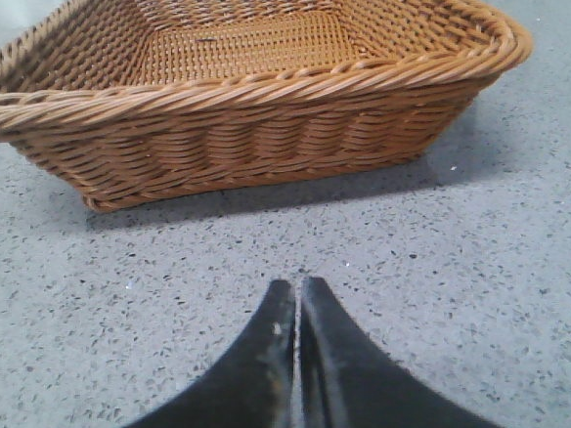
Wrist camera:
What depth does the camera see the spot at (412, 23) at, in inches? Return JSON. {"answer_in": 11.4}
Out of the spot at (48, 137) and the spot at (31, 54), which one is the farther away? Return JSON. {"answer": "spot at (31, 54)"}
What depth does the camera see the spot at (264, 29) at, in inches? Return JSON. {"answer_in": 16.8}
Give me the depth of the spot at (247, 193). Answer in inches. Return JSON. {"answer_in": 9.5}
